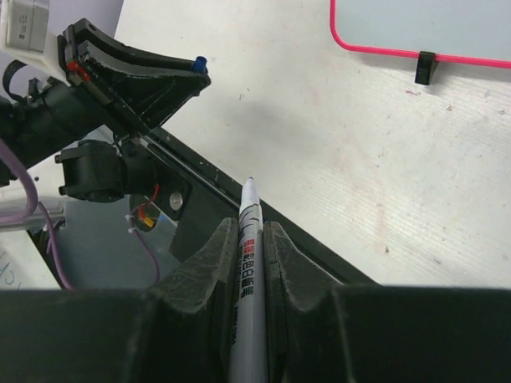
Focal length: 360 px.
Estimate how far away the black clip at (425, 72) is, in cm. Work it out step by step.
Real span ≈ 2.9 cm
Endpoints: (423, 85), (429, 52)
Span in the image = √((429 - 423)² + (85 - 52)²) = 34 px
Distance from the camera = focal length × real span / span in the image = 360 × 2.9 / 34 = 30.7 cm
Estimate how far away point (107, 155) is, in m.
0.52
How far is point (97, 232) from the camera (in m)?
0.74
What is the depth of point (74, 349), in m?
0.03
